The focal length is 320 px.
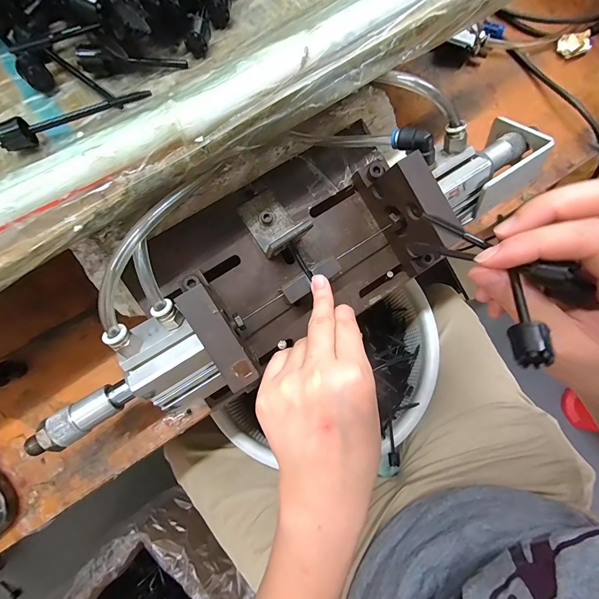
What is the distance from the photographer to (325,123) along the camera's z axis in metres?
0.300

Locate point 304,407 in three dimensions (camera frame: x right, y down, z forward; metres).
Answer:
(0.003, 0.059, 0.174)

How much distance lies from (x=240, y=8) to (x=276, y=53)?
0.070 metres

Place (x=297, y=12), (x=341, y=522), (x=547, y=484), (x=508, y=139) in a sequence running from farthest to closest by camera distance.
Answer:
(x=547, y=484), (x=508, y=139), (x=297, y=12), (x=341, y=522)

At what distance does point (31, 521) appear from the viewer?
0.264m

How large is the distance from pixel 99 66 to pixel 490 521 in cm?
47.6

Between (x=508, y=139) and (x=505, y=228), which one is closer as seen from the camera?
(x=505, y=228)

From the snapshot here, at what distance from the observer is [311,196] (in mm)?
282

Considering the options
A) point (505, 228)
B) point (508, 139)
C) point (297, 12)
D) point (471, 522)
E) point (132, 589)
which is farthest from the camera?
point (132, 589)

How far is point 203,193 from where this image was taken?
0.924 ft

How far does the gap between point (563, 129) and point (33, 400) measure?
61.0 centimetres

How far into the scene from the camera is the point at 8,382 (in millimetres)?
284

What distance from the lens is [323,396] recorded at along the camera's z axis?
17.0cm

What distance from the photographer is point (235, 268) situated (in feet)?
0.897

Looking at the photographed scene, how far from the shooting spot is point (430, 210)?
223 mm

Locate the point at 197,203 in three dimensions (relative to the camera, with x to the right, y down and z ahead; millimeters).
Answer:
(-89, -84, 281)

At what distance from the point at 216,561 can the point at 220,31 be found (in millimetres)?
659

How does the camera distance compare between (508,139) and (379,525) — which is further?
(379,525)

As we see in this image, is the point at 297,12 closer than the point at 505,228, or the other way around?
the point at 505,228

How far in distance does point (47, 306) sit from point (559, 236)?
391 millimetres

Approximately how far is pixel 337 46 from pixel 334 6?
2.7 centimetres

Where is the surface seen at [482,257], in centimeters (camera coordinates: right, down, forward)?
(9.0, -2.1, 15.8)

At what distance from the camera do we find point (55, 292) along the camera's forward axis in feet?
1.010
